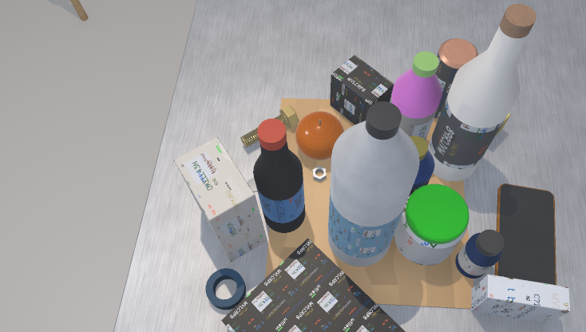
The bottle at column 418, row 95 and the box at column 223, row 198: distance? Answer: It comes to 27.3 cm.
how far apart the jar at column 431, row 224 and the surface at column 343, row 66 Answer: Approximately 27.4 cm.
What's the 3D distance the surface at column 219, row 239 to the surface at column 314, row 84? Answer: Estimated: 33.7 cm.
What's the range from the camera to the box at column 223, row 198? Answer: 58.0 cm, roughly.
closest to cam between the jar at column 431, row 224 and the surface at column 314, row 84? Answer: the jar at column 431, row 224
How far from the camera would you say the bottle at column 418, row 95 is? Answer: 63.7 cm from the camera.
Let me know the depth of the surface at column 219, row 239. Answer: 62.5 cm.
